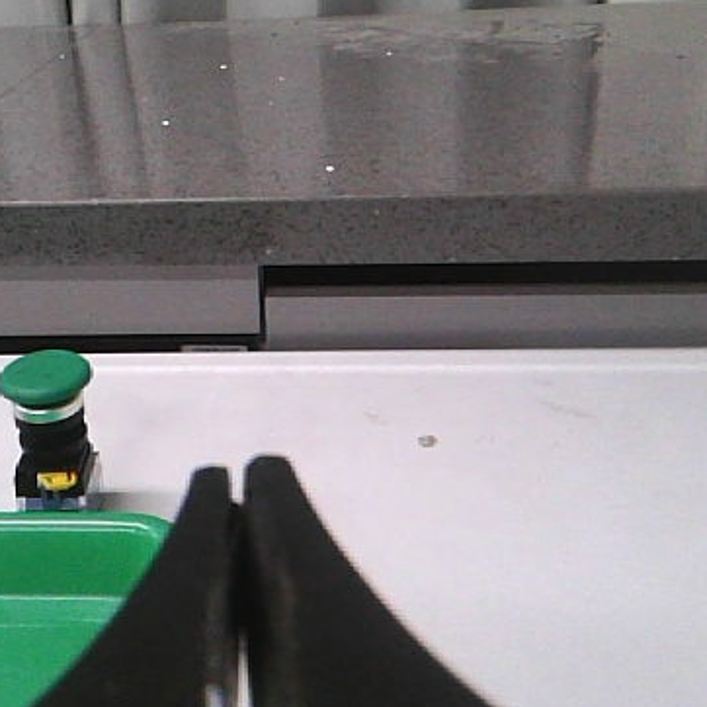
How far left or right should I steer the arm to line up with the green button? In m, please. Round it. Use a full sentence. Measured sideways from the fingers, the position of the green button is 0.08 m left.
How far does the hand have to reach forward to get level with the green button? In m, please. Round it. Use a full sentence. To be level with the green button, the gripper must still advance 0.25 m.
